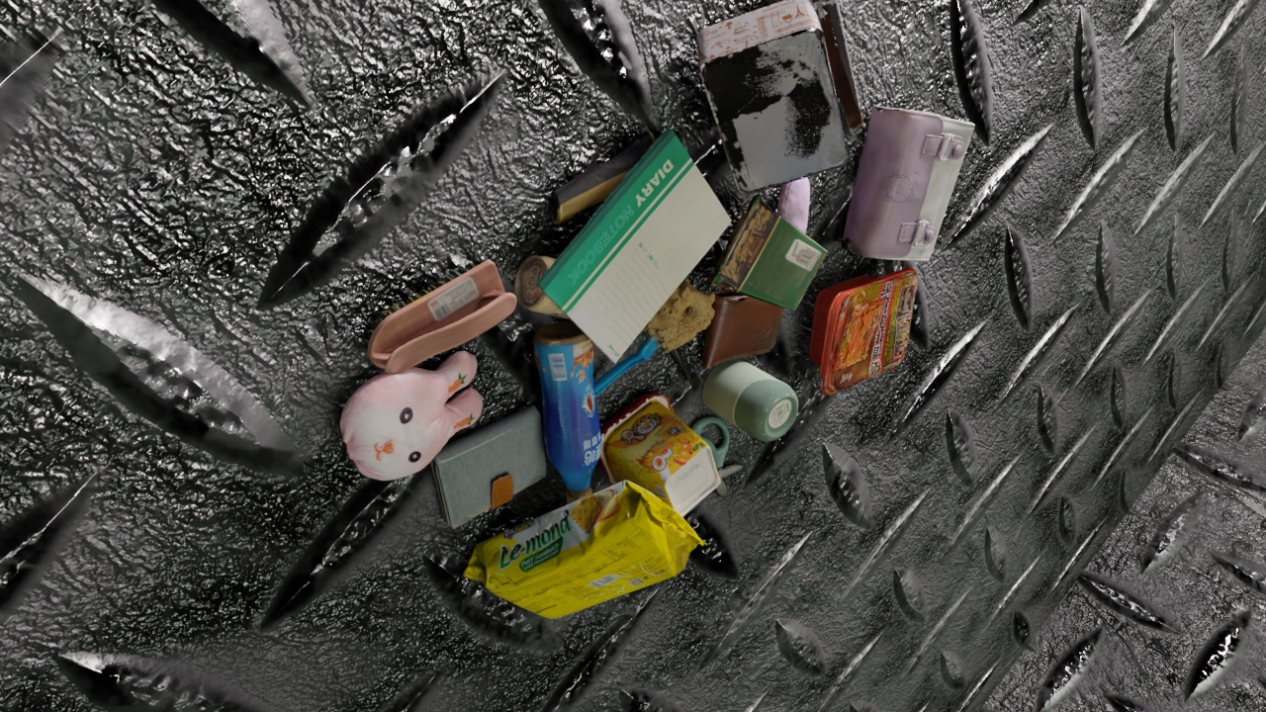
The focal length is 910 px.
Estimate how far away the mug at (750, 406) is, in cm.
120.6
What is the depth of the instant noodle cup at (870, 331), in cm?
130.6
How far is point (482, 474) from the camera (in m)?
0.99
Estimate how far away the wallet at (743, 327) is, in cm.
118.4
